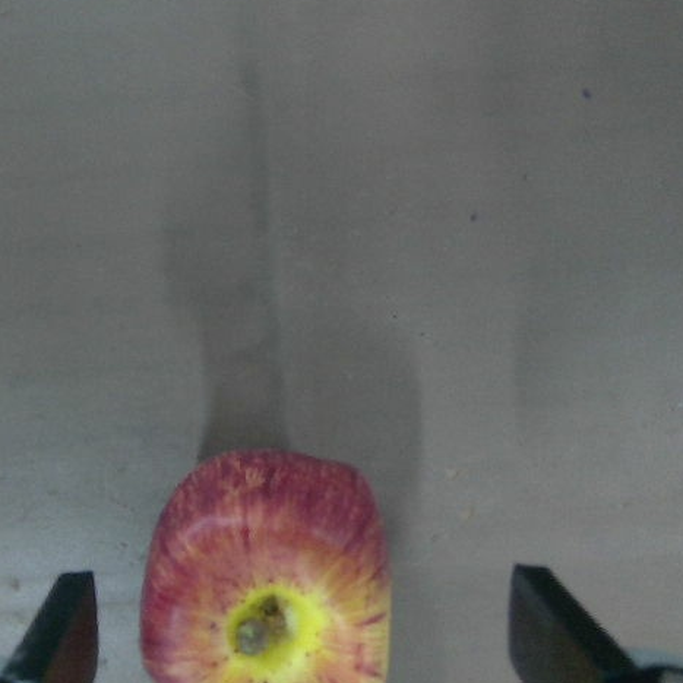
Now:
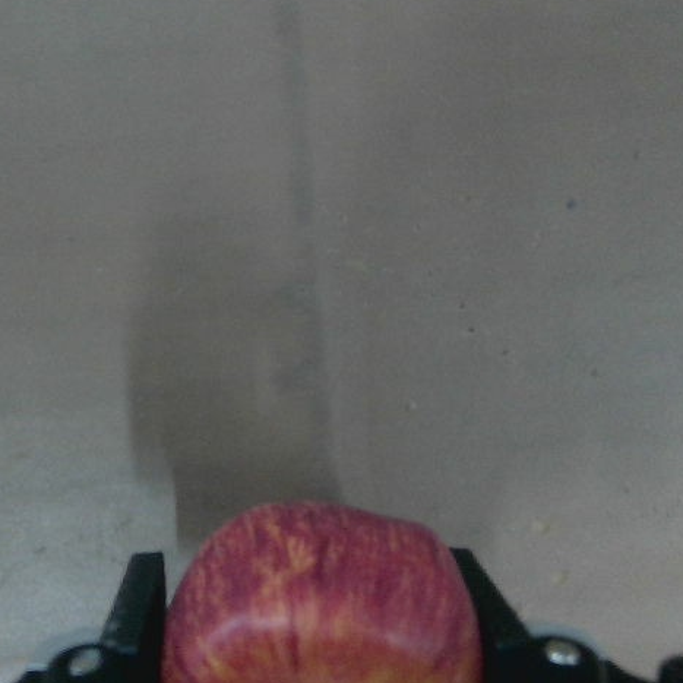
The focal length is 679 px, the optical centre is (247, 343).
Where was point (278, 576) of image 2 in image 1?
[236, 491]
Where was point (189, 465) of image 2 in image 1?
[172, 424]
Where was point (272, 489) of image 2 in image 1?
[238, 442]
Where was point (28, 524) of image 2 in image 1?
[44, 471]
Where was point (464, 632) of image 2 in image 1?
[370, 535]
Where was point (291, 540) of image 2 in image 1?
[248, 469]
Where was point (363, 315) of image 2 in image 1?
[310, 304]
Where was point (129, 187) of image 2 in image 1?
[124, 203]
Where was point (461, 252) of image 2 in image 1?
[387, 255]
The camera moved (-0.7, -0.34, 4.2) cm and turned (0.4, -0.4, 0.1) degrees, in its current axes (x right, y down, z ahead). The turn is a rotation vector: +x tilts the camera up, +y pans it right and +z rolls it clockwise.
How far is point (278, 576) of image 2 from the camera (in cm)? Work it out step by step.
Match in image 1: (236, 491)
Lens distortion: small
Corrected for the turn = (236, 491) rotated by (-0.4, 0.4, -0.1) degrees = (241, 496)
Parallax in y = 496 - 576 = -80 px
Pixels from centre = 496 - 343 = 153 px
Depth = (focal length * move down - pixels from centre * move ahead) / parallax = (679 * (-0.34) - 153 * 4.2) / (-80) = (-230.86 - 642.6) / (-80) = -873.46 / (-80) = 10.9 cm
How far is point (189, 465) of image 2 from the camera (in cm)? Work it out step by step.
Match in image 1: (172, 424)
Lens distortion: small
Corrected for the turn = (172, 424) rotated by (-0.4, 0.4, -0.1) degrees = (177, 429)
Parallax in y = 429 - 465 = -36 px
Pixels from centre = 429 - 343 = 86 px
Depth = (focal length * move down - pixels from centre * move ahead) / parallax = (679 * (-0.34) - 86 * 4.2) / (-36) = (-230.86 - 361.2) / (-36) = -592.06 / (-36) = 16.4 cm
